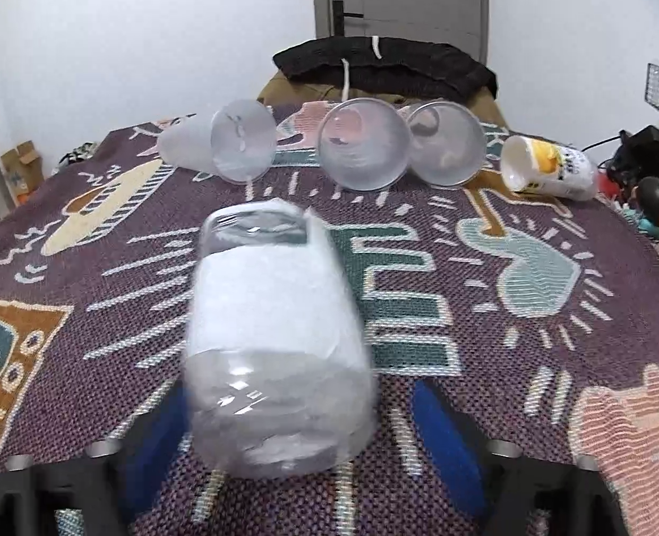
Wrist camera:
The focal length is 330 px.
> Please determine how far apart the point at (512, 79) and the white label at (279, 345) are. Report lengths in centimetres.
163.2
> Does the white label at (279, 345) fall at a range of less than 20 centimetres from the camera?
yes
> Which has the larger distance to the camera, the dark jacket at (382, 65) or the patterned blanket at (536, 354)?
dark jacket
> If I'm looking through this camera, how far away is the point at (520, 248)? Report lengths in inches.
9.2
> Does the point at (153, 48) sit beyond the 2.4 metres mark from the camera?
no
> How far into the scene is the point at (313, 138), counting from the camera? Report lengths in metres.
0.433
